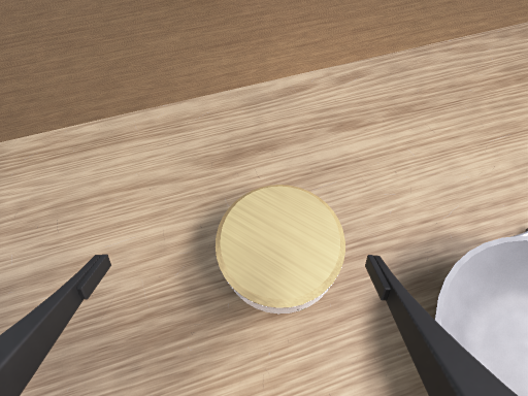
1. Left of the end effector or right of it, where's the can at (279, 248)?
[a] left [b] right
b
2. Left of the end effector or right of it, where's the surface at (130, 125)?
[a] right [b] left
b
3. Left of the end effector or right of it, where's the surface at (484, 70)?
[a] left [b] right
b
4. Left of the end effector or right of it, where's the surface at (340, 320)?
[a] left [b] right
b
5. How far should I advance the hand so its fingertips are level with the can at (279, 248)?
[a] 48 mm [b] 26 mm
a
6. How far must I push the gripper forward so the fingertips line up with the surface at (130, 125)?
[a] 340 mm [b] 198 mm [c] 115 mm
b
